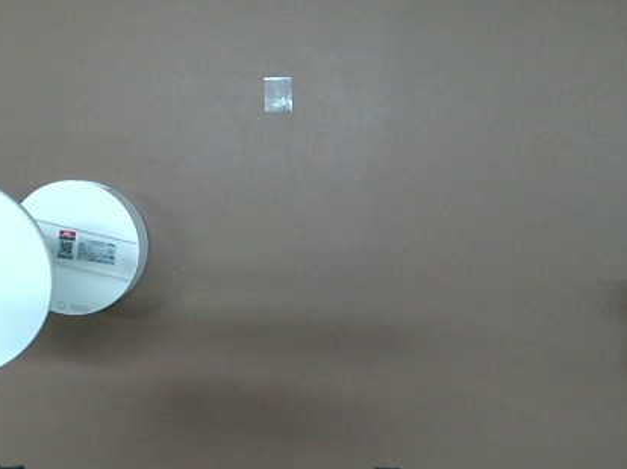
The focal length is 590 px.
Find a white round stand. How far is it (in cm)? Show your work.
Position in the image: (93, 230)
Endpoints: (74, 180), (107, 306)
Apparent span = √((107 − 74)² + (306 − 180)²) = 130 px
Actual span ≈ 11.1 cm
Distance from the camera = focal length × actual span ÷ apparent span = 590 × 11.1 ÷ 130 = 50.4 cm
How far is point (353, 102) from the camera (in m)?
0.514
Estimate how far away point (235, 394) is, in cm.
54.7
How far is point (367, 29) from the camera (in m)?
0.506
